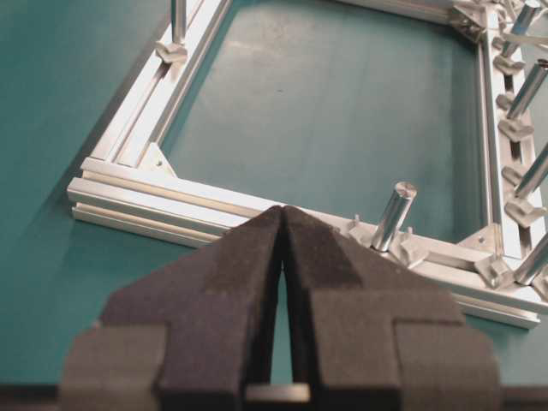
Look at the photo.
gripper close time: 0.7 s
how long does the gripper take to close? The gripper takes 0.7 s to close.
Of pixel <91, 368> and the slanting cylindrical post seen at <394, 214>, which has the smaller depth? Pixel <91, 368>
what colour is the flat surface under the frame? Dark teal green
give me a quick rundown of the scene A silver metal frame made of straight bars lies on a plain dark green surface, with shiny cylindrical posts standing on it, mostly along the right side. The dark fingers of a gripper reach in from the bottom of the view.
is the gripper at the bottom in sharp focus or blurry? Blurry, out of focus
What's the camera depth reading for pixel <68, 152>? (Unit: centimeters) Approx. 39.1 centimetres
